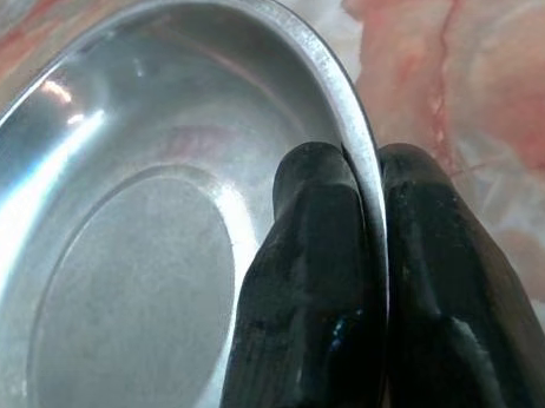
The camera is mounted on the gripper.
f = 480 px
<question>I want to know how far the point at (164,278) is from the camera. Use centimeters. Reply in plain English.</question>
<answer>Looking through the camera, the point at (164,278) is about 14.2 cm away.</answer>
<question>Order the point at (207,47) and the point at (63,243) by distance to the camera: which is closest? Reply in plain English.</question>
<answer>Weighing the point at (207,47) against the point at (63,243) for camera distance, the nearer is the point at (207,47).</answer>
<question>Looking at this photo, what's the depth of the point at (73,65) in centimeters? Reply in plain English.</question>
<answer>The range from the camera to the point at (73,65) is 17.9 cm.</answer>
<question>Give me the depth of the point at (411,149). Use centimeters. Reply in plain English.</question>
<answer>The camera's distance to the point at (411,149) comes out to 8.7 cm.</answer>
